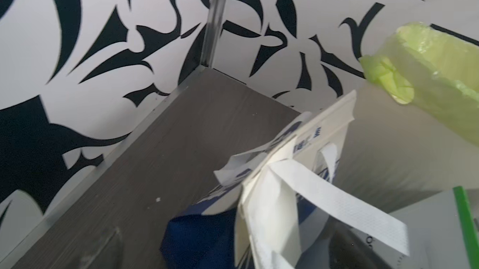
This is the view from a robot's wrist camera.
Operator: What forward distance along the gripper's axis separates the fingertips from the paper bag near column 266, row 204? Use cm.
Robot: 5.9 centimetres or so.
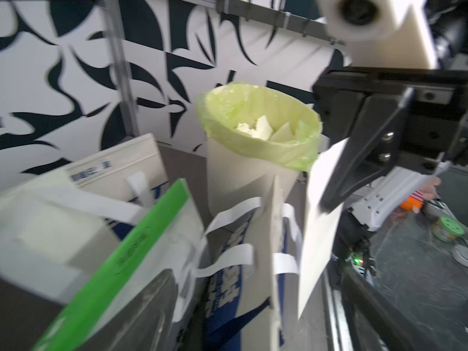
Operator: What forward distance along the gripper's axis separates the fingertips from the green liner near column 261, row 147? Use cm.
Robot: 26.1 centimetres or so.
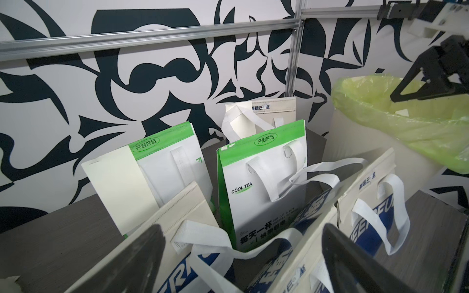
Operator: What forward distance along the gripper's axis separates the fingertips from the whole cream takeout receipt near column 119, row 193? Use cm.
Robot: 15.5 centimetres or so.
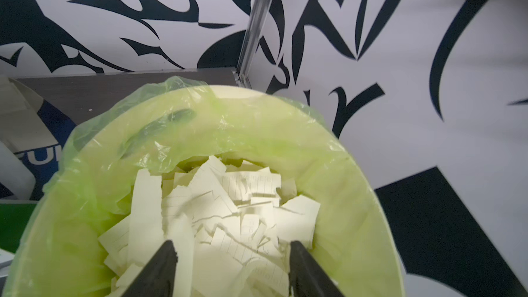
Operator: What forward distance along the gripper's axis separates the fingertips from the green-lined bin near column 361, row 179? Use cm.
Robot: 8.4 centimetres or so.
